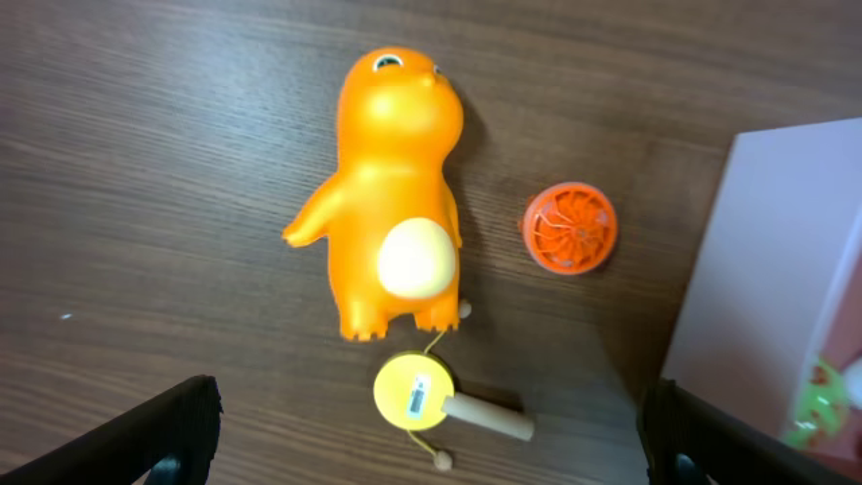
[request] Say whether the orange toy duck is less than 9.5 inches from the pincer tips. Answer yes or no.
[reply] yes
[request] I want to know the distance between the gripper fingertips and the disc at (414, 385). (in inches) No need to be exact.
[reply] 7 inches
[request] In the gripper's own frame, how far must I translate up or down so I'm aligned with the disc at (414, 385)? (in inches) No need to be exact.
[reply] 5 inches down
